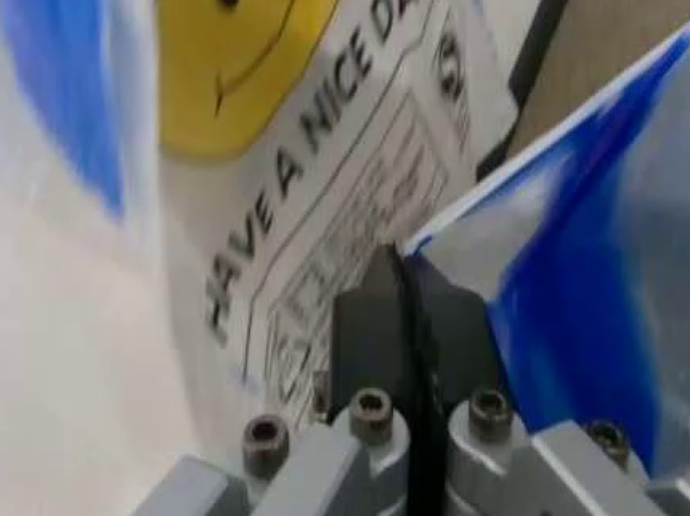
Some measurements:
* **the spot at (219, 56) observed depth:** 246 mm
* **the spot at (185, 12) camera distance:** 227 mm
* **depth reading for the spot at (389, 15):** 322 mm
* **distance from camera to the spot at (145, 85):** 130 mm
* **estimated depth of the spot at (129, 305):** 279 mm
* **camera-to-spot at (103, 120) distance:** 141 mm
